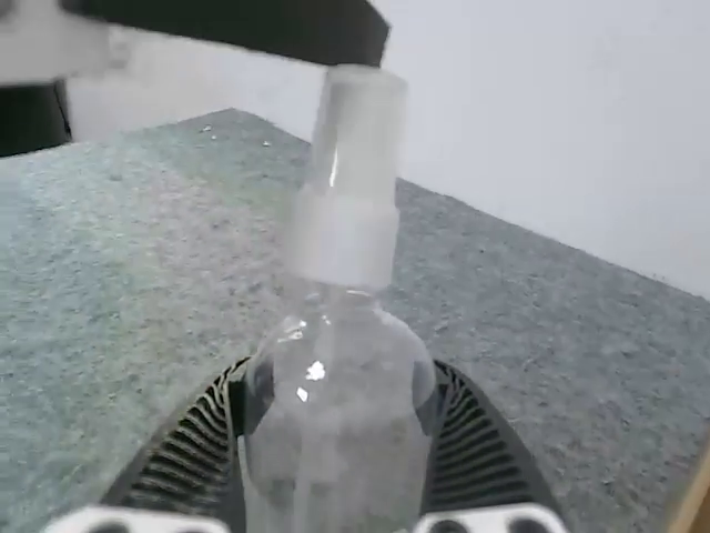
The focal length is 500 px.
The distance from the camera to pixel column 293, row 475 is 106 millimeters.
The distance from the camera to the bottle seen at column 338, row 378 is 105 millimeters.
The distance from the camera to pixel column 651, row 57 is 401 millimeters.
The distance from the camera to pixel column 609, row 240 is 477 millimeters.
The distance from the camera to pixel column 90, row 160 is 571 millimeters.
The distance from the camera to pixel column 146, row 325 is 352 millimeters.
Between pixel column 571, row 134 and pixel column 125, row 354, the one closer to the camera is pixel column 125, row 354.
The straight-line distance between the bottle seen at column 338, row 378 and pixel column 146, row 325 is 288 millimeters.
